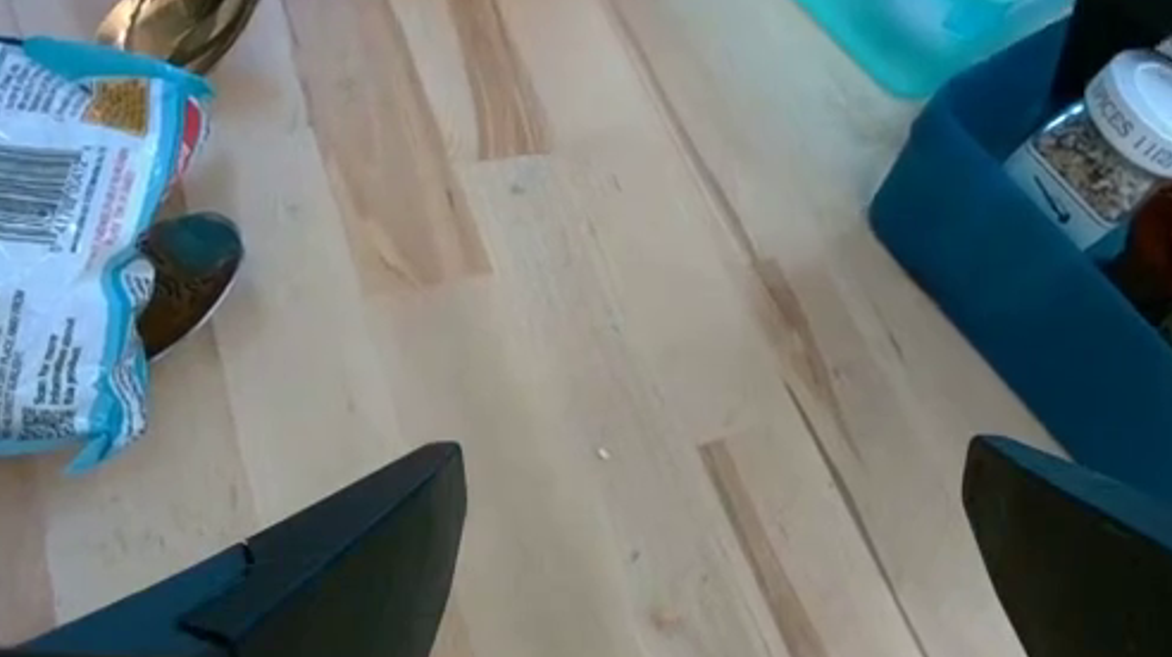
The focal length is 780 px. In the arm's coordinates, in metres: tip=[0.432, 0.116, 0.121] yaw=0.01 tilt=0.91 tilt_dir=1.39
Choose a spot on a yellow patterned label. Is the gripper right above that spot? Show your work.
Yellow patterned label: at (122, 96)
Spot straight below the gripper: (590, 645)
Error right in the image ≈ -0.147 m
Error up in the image ≈ 0.131 m
Image right, in the arm's axes = (cos(yaw), sin(yaw)) = (cos(0.01), sin(0.01)) = (1.000, 0.010)
Image up, in the arm's axes = (-sin(yaw), cos(yaw)) = (-0.010, 1.000)
Move = error right × image right + error up × image up = -0.147 × (1.000, 0.010) + 0.131 × (-0.010, 1.000) = (-0.148, 0.130) m
Target = tip + move = (0.432, 0.116) + (-0.148, 0.130) = (0.284, 0.246) m
Distance to move = √((-0.148)² + 0.130²) = 0.197 m
Lined up (within 0.02 m)? 0.197 ≥ 0.02, so no
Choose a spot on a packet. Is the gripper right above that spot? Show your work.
Packet: at (53, 127)
Spot straight below the gripper: (590, 645)
Error right in the image ≈ -0.152 m
Error up in the image ≈ 0.108 m
Image right, in the arm's axes = (cos(yaw), sin(yaw)) = (cos(0.01), sin(0.01)) = (1.000, 0.010)
Image up, in the arm's axes = (-sin(yaw), cos(yaw)) = (-0.010, 1.000)
Move = error right × image right + error up × image up = -0.152 × (1.000, 0.010) + 0.108 × (-0.010, 1.000) = (-0.153, 0.106) m
Target = tip + move = (0.432, 0.116) + (-0.153, 0.106) = (0.279, 0.222) m
Distance to move = √((-0.153)² + 0.106²) = 0.186 m
Lined up (within 0.02 m)? 0.186 ≥ 0.02, so no
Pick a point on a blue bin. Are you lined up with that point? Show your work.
Blue bin: at (1132, 413)
Spot straight below the gripper: (590, 645)
Error right in the image ≈ 0.190 m
Error up in the image ≈ 0.082 m
Image right, in the arm's axes = (cos(yaw), sin(yaw)) = (cos(0.01), sin(0.01)) = (1.000, 0.010)
Image up, in the arm's axes = (-sin(yaw), cos(yaw)) = (-0.010, 1.000)
Move = error right × image right + error up × image up = 0.190 × (1.000, 0.010) + 0.082 × (-0.010, 1.000) = (0.189, 0.084) m
Target = tip + move = (0.432, 0.116) + (0.189, 0.084) = (0.621, 0.200) m
Distance to move = √(0.189² + 0.084²) = 0.207 m
Lined up (within 0.02 m)? 0.207 ≥ 0.02, so no
